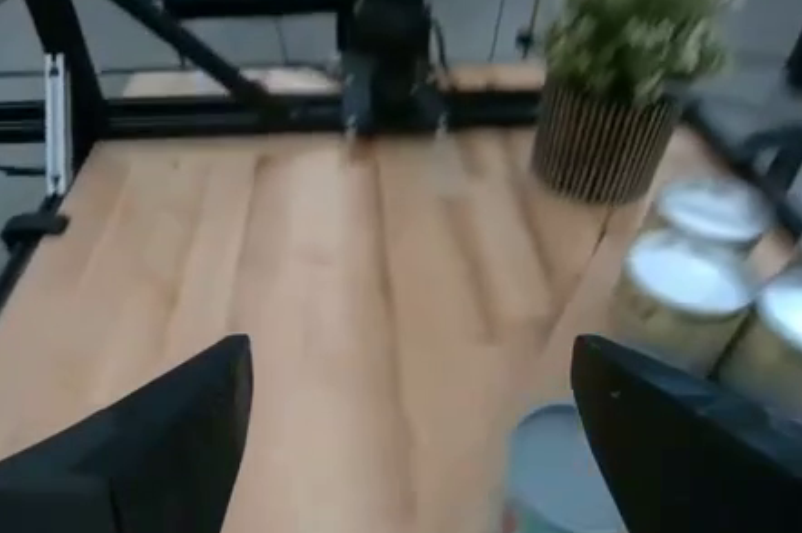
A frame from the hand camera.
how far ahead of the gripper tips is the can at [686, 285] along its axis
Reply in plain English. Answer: To be level with the can at [686, 285], the gripper must still advance 19.1 centimeters.
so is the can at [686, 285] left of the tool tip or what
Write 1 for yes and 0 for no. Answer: 0
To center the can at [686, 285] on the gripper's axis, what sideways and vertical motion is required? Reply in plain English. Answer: To center the can at [686, 285] on the tool axis, the gripper moves 16.1 centimeters to the right and 6.9 centimeters down.
